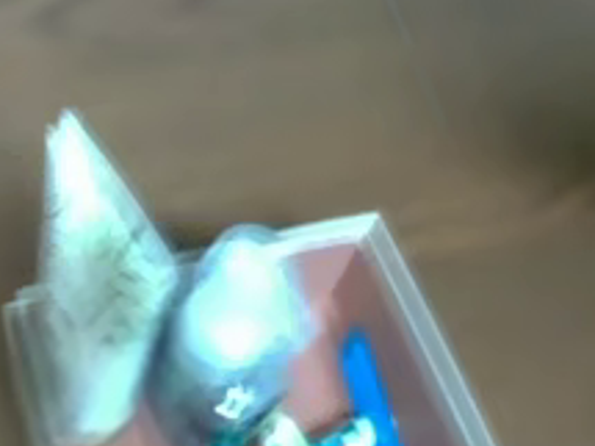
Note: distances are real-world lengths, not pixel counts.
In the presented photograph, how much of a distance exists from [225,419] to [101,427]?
0.07 m

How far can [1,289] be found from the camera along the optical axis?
0.51m

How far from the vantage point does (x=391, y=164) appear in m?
0.62

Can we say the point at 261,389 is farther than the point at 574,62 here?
No

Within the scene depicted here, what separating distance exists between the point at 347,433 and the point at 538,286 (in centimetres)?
18.3

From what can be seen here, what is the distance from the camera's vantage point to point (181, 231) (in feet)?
1.83

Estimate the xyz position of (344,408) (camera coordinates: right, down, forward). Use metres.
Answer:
(0.026, 0.107, 0.515)

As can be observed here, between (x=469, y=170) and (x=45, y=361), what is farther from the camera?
(x=469, y=170)

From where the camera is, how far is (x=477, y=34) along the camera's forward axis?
0.72 metres

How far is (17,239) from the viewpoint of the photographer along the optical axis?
0.53m

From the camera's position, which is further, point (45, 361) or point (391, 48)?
point (391, 48)

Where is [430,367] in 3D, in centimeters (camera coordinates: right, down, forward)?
(6.3, 7.1, 44.5)

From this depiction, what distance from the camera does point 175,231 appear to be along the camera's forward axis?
55.7 cm

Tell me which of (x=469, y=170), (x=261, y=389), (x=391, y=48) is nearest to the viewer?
(x=261, y=389)

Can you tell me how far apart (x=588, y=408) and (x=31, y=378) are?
1.092 ft

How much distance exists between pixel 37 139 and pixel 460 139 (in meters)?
0.29

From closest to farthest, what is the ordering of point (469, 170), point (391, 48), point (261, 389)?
point (261, 389), point (469, 170), point (391, 48)

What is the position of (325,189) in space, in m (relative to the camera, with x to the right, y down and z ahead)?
(0.016, -0.021, 0.601)

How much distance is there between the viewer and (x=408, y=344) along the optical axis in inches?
18.18

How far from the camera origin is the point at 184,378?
0.40 meters

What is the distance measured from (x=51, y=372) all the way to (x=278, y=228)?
21.1cm

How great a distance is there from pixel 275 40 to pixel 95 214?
38.4 cm

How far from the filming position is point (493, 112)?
2.209ft
